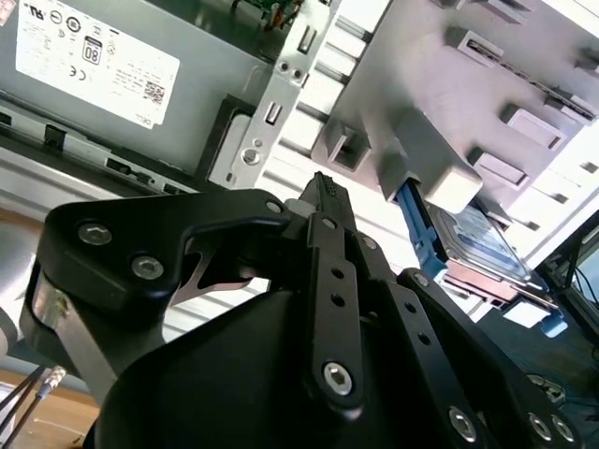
Q1. Checking: how far is the disk at (482, 245) from my camera right now in mm? Answer in JSON.
A1. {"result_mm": 287}

Q2. Tell me the distance between the point at (518, 316) and the disk at (482, 245). Measure in mm. Answer in JSON.
A2. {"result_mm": 57}

Q3. farther from camera: the point at (144, 42) or the point at (292, 187)? Answer in JSON.
A3. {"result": "point at (292, 187)"}

